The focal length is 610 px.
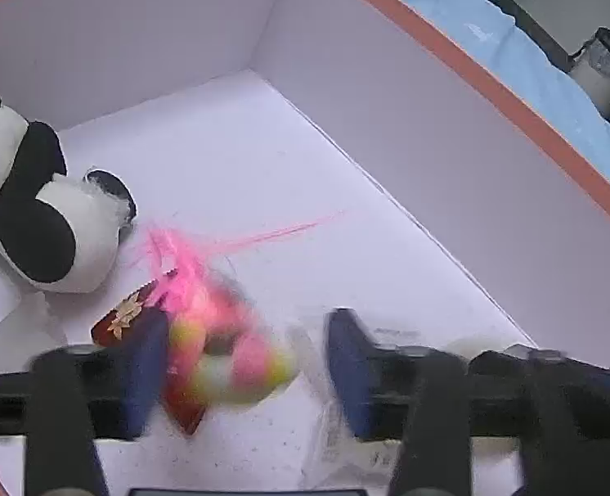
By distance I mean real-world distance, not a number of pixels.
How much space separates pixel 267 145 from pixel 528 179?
16.8cm

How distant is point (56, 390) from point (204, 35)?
326mm

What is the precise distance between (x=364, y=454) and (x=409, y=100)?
21.2 centimetres

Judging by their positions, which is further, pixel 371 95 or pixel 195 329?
pixel 371 95

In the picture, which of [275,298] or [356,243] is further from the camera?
[356,243]

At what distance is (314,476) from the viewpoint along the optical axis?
10.64 inches

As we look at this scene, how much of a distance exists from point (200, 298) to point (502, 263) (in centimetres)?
25.9

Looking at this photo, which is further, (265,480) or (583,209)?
(583,209)

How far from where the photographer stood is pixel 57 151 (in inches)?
10.75

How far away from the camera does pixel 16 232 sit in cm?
23.4

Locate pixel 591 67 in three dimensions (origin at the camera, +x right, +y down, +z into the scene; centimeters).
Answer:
(97.4, -57.4, 182.9)

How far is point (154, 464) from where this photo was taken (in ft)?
0.828

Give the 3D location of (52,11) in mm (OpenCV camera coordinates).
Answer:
(-122, -113, 264)

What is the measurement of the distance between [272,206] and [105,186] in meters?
0.110

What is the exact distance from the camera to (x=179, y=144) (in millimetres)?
369

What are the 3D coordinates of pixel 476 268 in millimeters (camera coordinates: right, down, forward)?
(111, 14, 387)

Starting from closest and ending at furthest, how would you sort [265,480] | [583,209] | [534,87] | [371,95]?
[265,480], [583,209], [371,95], [534,87]

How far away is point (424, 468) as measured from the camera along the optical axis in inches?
2.82

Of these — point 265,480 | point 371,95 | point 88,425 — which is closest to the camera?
point 88,425

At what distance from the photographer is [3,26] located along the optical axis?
0.808 feet

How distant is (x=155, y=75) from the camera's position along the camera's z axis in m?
0.363

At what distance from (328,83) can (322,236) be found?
0.107 meters

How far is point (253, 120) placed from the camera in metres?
0.407
